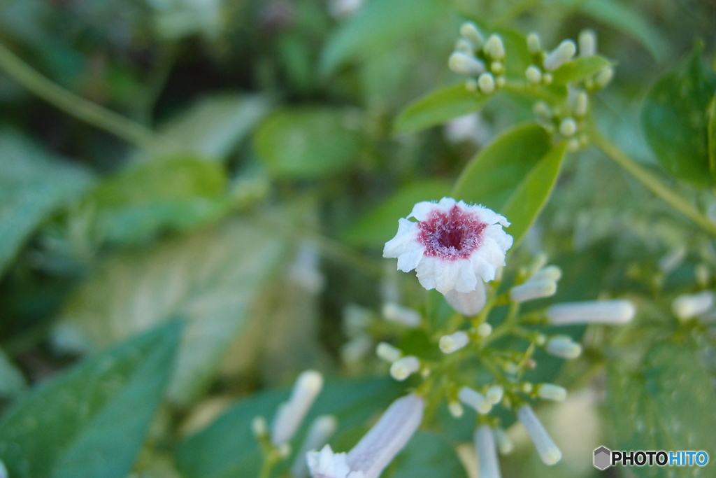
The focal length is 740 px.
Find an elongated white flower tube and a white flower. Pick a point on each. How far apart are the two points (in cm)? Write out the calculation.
Elongated white flower tube: pixel (591, 312), depth ≈ 7.4 cm
White flower: pixel (450, 245), depth ≈ 6.1 cm
Difference in the image plane ≈ 1.7 cm
Depth difference = 7.4 - 6.1 = 1.3 cm
Distance = √(difference in the image plane² + depth difference²) = √(1.7² + 1.3²) = 2.1 cm
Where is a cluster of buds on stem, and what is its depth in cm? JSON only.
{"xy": [479, 59], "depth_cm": 7.2}
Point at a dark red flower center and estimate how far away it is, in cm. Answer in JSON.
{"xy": [451, 234], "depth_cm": 6.1}
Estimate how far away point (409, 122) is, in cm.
7.2
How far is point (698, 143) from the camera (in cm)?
7.3
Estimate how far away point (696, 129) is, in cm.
7.4
